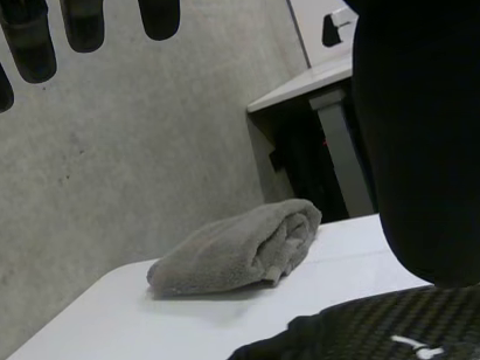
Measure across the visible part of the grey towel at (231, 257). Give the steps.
True size ≈ 25.6 cm
Edges: (151, 286), (318, 227)
Size in the image = √((318 − 151)² + (286 − 227)²) = 177 px
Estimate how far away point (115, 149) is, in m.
1.05
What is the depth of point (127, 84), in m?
1.13
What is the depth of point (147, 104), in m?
1.19
